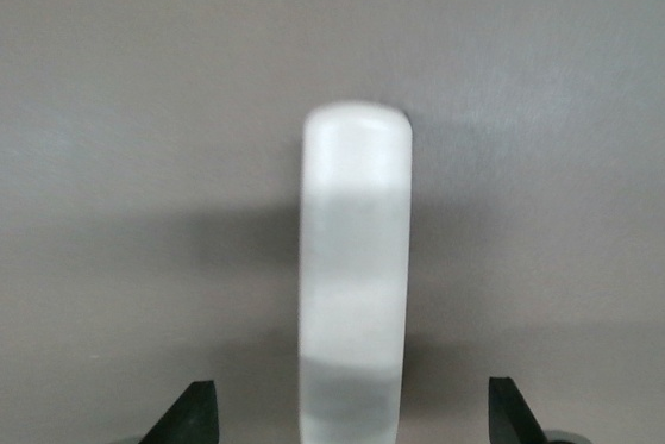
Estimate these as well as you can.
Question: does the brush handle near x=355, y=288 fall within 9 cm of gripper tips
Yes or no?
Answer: Yes

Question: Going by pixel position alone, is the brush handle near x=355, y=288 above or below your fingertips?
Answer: Above

